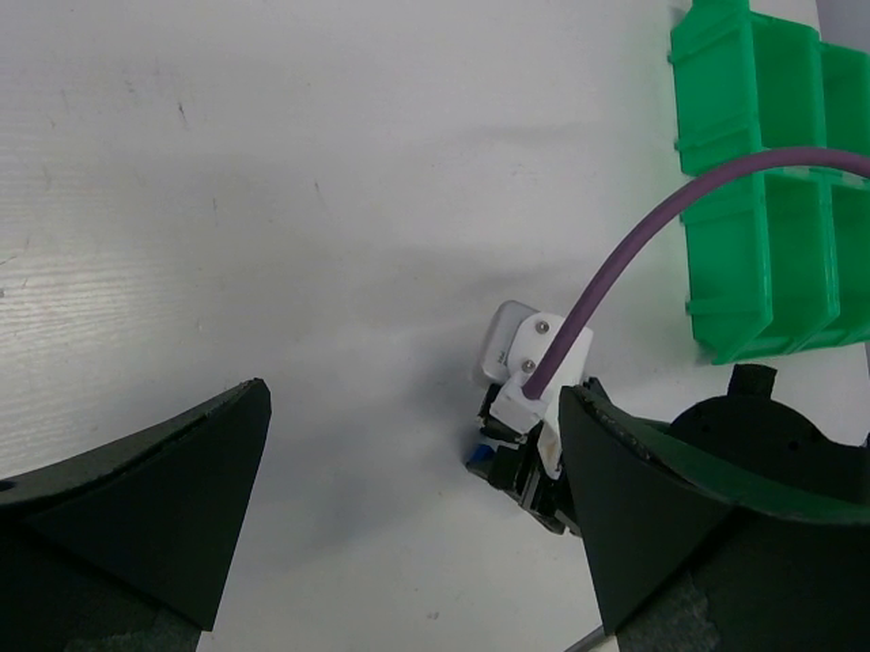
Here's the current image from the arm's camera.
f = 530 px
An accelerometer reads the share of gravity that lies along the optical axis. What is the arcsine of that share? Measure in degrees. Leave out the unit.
60
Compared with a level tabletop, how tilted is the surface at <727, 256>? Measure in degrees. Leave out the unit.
82
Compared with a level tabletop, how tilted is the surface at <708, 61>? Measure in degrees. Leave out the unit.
84
